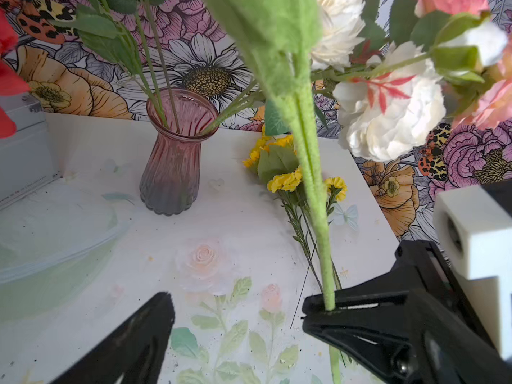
- Robot, how far forward along the gripper's pointing direction is the yellow spray located at x=284, y=181 from your fingertips (centimetres)? A rough figure will do. Number only.
= 41
- You're trying to reach the yellow spray located at x=284, y=181. Move left or right?
= left
